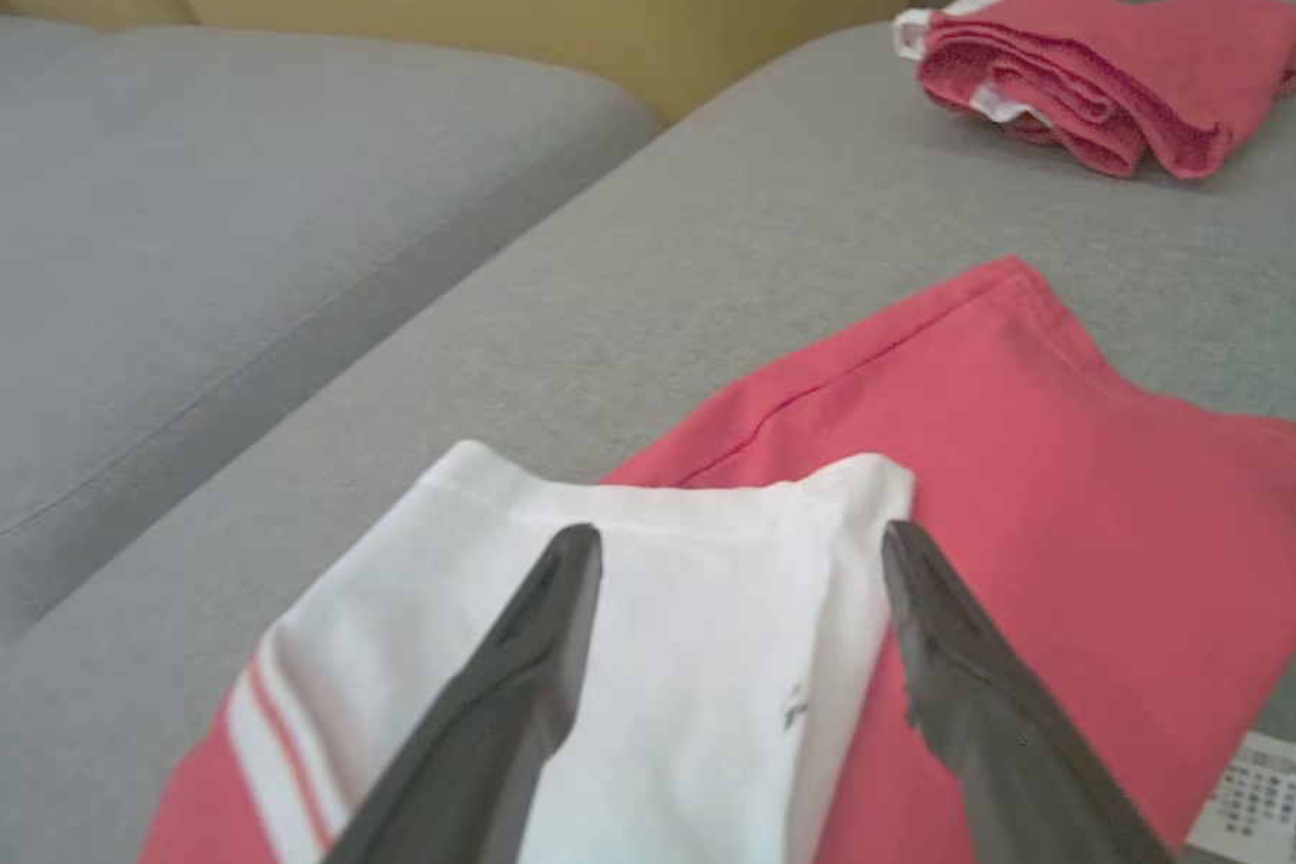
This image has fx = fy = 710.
- Which one's nearer, the red cloth at (1133, 516) or the garment at (1107, 78)?
- The red cloth
- how long is the thing, the garment at (1107, 78)
- About 15.7 centimetres
